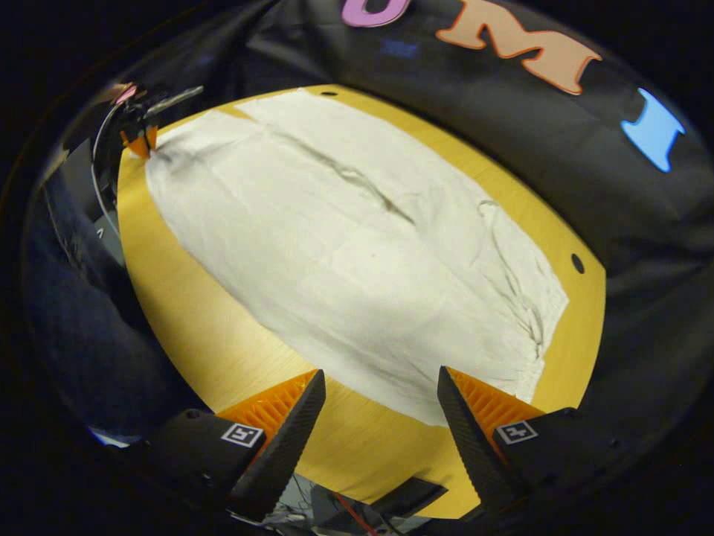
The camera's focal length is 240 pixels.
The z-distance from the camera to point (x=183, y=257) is 259 mm.
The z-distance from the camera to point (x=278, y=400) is 102 mm.
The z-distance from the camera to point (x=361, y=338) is 241 mm.
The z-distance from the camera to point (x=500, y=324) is 258 mm.
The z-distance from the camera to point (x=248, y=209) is 301 mm.
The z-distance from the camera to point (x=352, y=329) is 244 mm.
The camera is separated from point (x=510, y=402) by 82 mm.
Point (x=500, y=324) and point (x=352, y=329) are 188 mm apart.
